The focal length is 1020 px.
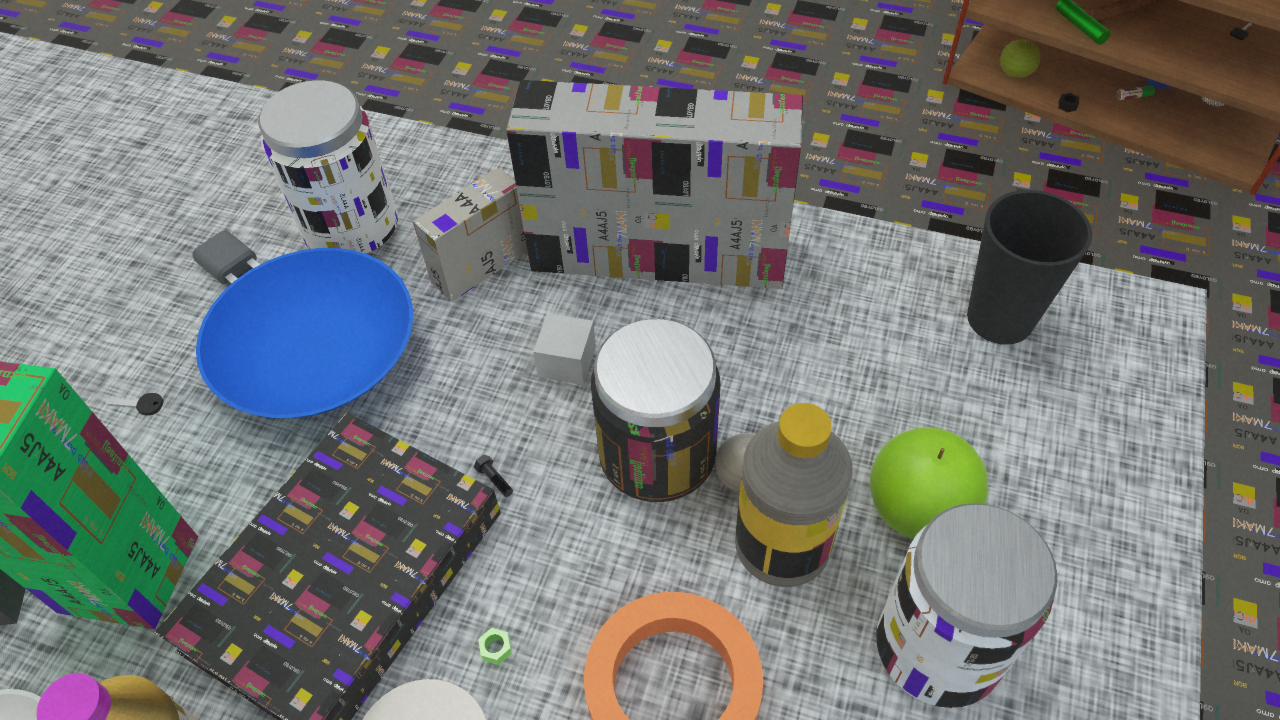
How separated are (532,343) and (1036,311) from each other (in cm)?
39.1

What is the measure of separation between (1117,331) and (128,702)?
73.4 centimetres

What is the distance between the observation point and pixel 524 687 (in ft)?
2.158

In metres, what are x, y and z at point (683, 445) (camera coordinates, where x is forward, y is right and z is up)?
(0.671, 0.029, -0.056)

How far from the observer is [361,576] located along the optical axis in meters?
0.668

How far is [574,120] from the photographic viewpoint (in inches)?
29.21

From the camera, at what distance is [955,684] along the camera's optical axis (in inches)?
23.72

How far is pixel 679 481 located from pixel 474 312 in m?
0.246

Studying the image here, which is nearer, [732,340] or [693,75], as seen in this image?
[732,340]

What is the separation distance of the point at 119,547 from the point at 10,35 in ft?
2.396

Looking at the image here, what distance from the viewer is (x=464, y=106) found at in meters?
1.965

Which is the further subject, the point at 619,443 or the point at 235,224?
the point at 235,224

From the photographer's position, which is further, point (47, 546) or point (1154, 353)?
point (1154, 353)

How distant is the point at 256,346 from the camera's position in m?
0.819

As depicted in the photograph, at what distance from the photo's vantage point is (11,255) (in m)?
0.895

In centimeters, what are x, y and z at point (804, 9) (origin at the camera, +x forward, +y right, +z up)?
(211.4, 34.2, 72.9)

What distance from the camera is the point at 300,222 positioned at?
850 millimetres
